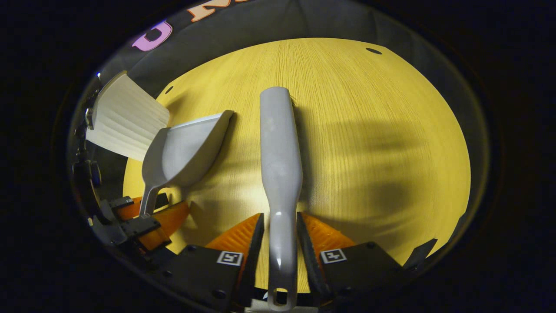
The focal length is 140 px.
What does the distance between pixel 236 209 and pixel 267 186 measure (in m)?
0.10

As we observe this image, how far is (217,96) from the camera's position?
264mm

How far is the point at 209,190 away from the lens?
0.687ft

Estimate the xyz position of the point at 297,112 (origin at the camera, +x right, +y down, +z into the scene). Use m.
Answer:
(0.036, -0.099, 0.200)

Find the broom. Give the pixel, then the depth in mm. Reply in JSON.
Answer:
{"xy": [280, 161], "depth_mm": 117}

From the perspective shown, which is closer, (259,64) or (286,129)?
(286,129)

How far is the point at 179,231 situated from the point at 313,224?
0.26m

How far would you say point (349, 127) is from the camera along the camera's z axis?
0.585 feet

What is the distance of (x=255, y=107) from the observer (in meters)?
0.23

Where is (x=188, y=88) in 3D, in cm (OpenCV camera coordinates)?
(-26.8, -29.1, 31.8)

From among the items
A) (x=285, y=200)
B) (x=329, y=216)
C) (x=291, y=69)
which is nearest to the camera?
(x=285, y=200)

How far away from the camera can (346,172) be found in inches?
6.54

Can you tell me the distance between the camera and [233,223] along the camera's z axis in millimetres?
187

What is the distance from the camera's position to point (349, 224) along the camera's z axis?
5.93 inches

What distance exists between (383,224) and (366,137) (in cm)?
13.9

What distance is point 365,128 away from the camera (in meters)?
0.17

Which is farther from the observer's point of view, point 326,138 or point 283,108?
point 326,138

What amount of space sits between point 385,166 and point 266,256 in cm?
21.5
